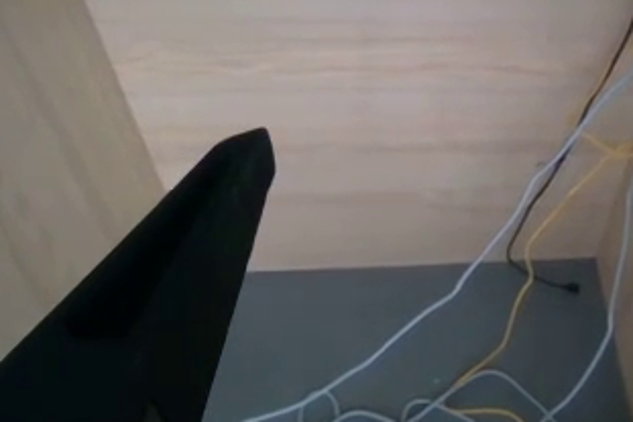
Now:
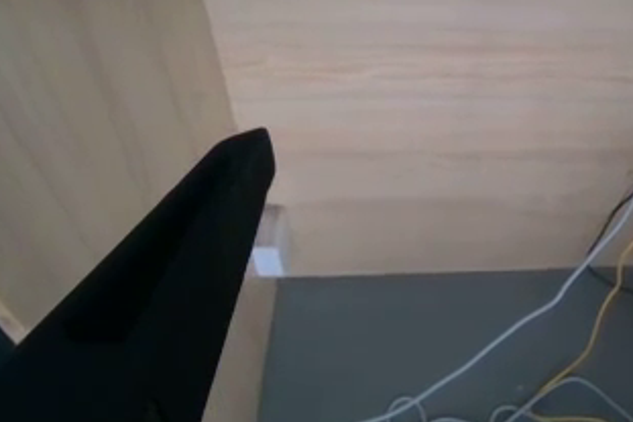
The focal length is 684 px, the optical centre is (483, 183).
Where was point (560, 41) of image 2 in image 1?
[444, 32]
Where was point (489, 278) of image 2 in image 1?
[412, 272]
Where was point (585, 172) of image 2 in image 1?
[493, 164]
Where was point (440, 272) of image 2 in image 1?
[364, 266]
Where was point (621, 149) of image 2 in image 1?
[526, 141]
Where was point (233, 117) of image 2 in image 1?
[131, 114]
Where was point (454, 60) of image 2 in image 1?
[341, 52]
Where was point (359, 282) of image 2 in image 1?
[282, 277]
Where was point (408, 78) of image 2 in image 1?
[297, 71]
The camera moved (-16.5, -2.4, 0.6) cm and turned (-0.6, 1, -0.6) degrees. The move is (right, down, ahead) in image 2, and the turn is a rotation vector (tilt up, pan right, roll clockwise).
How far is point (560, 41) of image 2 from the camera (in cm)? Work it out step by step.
In image 1: (444, 32)
Lens distortion: small
Without the rotation = (444, 32) rotated by (0.6, -1, 0.6) degrees = (434, 24)
Disparity in x = 434 − 560 = -126 px
Pixels from centre = 434 − 483 = -49 px
Depth = (focal length × move right − pixels from centre × move ahead) ÷ disparity = (684 × (-16.5) − (-49) × 0.6) ÷ (-126) = (-11286 − (-29.4)) ÷ (-126) = -11256.6 ÷ (-126) = 89.3 cm
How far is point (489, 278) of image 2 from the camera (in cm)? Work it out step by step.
In image 1: (412, 272)
Lens distortion: small
Without the rotation = (412, 272) rotated by (0.6, -1, 0.6) degrees = (399, 264)
Disparity in x = 399 − 489 = -90 px
Pixels from centre = 399 − 483 = -84 px
Depth = (focal length × move right − pixels from centre × move ahead) ÷ disparity = (684 × (-16.5) − (-84) × 0.6) ÷ (-90) = (-11286 − (-50.4)) ÷ (-90) = -11235.6 ÷ (-90) = 124.8 cm
